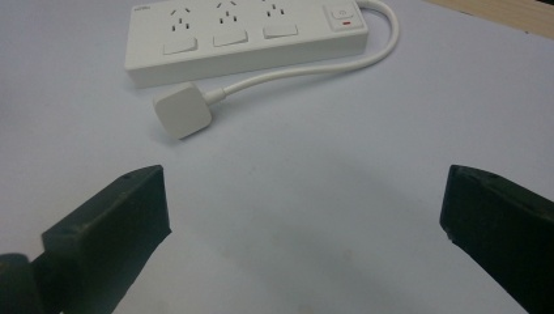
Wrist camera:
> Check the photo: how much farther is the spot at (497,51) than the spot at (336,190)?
Approximately 5.4 cm.
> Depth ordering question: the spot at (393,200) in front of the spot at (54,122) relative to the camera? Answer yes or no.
Yes.
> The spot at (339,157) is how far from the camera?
Approximately 21.5 cm.
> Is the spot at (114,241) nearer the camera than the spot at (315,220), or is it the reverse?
The spot at (114,241).
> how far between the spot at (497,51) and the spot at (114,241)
Approximately 32.8 cm.
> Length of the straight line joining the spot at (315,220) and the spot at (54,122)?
Approximately 23.8 cm.
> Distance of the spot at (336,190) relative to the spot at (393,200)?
Approximately 4.0 cm.
